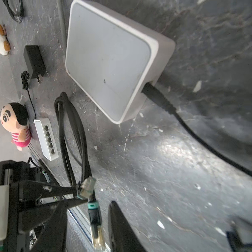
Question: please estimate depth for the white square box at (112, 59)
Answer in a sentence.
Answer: The white square box at (112, 59) sits about 11.3 centimeters away.

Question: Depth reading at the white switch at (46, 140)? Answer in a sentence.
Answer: I'd say 31.0 centimeters.

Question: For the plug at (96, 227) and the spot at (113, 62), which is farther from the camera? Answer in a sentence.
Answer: It would be the plug at (96, 227).

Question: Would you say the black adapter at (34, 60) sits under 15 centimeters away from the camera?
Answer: No

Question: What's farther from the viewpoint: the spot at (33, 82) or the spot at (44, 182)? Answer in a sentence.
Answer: It would be the spot at (33, 82).

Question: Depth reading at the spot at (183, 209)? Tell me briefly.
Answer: 14.1 centimeters or so.

